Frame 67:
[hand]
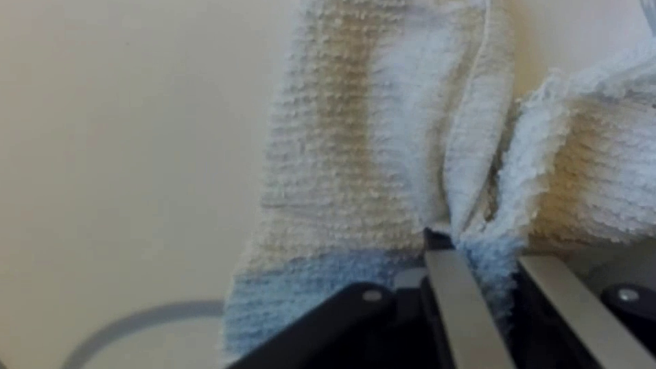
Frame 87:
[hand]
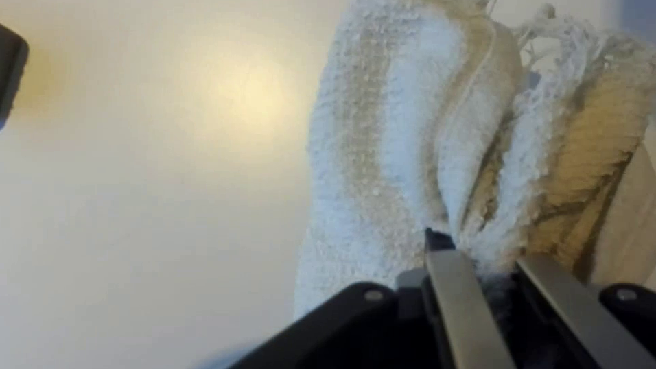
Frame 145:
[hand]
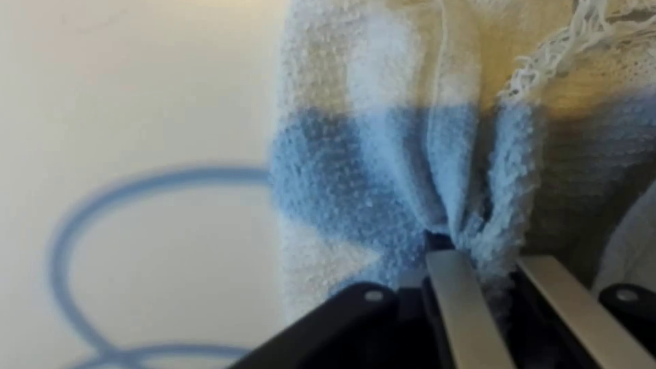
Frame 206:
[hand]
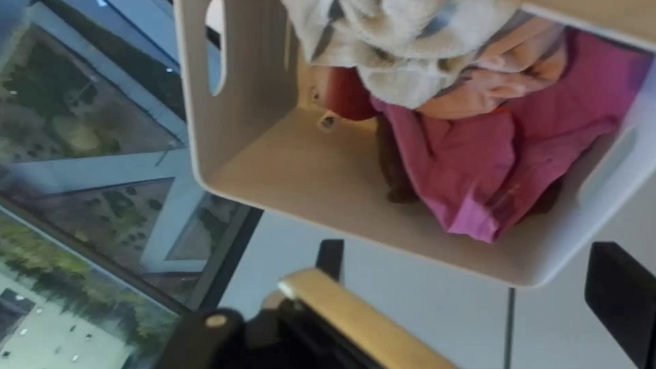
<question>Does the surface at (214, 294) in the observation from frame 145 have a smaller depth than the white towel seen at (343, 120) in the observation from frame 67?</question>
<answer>No</answer>
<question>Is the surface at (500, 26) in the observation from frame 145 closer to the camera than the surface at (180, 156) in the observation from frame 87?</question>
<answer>Yes</answer>
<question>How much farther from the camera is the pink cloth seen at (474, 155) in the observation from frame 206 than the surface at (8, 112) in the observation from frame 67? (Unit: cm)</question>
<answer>26.6</answer>
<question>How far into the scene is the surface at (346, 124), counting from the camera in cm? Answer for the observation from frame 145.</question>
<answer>15.5</answer>
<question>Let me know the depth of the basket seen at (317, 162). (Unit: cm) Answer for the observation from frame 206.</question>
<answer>55.8</answer>
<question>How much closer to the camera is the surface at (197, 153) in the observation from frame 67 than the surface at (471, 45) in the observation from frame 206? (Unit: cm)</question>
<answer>15.5</answer>
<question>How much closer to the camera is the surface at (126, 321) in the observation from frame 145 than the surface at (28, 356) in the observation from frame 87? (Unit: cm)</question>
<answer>6.2</answer>
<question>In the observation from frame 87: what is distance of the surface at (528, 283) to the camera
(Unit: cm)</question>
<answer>12.2</answer>
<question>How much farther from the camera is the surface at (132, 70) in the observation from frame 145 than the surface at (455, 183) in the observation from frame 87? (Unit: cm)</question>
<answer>5.2</answer>
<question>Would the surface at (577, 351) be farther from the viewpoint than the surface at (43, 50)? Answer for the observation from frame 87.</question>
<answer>No</answer>
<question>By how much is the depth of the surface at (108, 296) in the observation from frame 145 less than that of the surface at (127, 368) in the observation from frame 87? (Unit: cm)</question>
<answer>6.0</answer>
